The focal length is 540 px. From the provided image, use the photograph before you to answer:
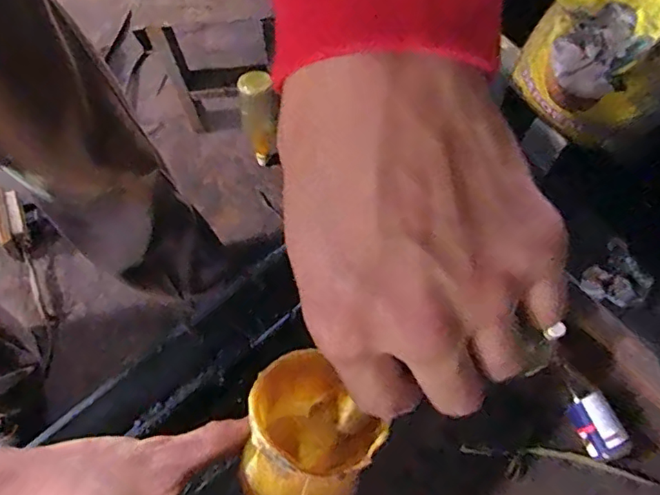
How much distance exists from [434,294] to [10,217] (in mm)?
1034

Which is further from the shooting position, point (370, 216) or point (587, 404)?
point (587, 404)

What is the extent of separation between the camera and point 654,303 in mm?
712

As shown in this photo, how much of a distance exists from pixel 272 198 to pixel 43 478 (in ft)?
2.776

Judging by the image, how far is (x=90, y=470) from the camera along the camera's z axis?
0.749ft

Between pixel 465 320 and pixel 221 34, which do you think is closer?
pixel 465 320

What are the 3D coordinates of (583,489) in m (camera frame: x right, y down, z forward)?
(0.395, 0.379, 0.841)

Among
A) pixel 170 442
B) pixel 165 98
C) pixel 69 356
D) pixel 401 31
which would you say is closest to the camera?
pixel 401 31

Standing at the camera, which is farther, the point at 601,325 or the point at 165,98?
the point at 165,98

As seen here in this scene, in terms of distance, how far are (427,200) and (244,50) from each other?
1.141 meters

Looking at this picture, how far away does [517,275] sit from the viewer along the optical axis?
0.474 ft

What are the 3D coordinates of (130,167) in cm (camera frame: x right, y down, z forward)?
(-20.2, -8.1, 54.7)

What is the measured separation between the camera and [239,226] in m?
1.028

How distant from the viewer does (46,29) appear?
45.8 cm

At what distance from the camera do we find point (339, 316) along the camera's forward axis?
0.152 meters

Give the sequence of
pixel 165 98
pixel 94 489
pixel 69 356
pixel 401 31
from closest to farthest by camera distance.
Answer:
pixel 401 31 → pixel 94 489 → pixel 69 356 → pixel 165 98

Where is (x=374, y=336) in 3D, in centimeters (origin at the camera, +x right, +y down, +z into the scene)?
(1.3, 2.5, 15.1)

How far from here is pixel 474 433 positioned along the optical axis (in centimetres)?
90.1

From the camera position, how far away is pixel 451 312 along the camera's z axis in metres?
0.146

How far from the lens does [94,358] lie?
936mm

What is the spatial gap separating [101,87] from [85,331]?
0.574 meters

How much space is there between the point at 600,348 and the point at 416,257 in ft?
2.791

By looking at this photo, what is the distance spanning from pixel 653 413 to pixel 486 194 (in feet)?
2.884
